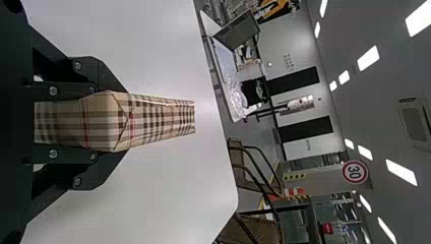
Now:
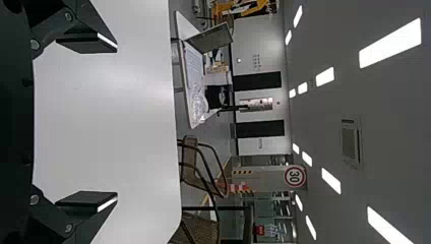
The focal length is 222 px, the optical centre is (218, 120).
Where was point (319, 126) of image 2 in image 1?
[372, 113]
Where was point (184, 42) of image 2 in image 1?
[212, 38]
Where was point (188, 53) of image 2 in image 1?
[218, 49]
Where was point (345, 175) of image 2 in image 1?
[418, 163]
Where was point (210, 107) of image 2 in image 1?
[249, 103]
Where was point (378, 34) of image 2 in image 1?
out of view
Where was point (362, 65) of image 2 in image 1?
[412, 33]
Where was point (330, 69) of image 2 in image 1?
[373, 48]
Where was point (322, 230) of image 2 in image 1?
[402, 232]
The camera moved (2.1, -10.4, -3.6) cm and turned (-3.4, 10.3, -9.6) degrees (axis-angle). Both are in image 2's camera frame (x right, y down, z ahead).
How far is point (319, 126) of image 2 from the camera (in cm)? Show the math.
Match in image 1: (372, 113)
Lens distortion: small
Without the rotation = (372, 113) rotated by (3.4, -10.3, 9.6) degrees = (319, 121)
Shift in y = 121 - 126 = -5 px, too small to triangulate
Depth by eye ~ 572.5 cm
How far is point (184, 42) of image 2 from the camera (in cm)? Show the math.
Match in image 1: (212, 38)
Lens distortion: small
Without the rotation = (212, 38) rotated by (3.4, -10.3, 9.6) degrees = (187, 18)
Shift in y = 18 - 42 = -24 px
Pixels from centre = 18 - 120 = -102 px
Depth = (focal length * move down - pixels from centre * move ahead) / shift = (222 * (-10.4) - (-102) * (-3.6)) / (-24) = (-2308.8 - 367.2) / (-24) = -2676 / (-24) = 111.5 cm
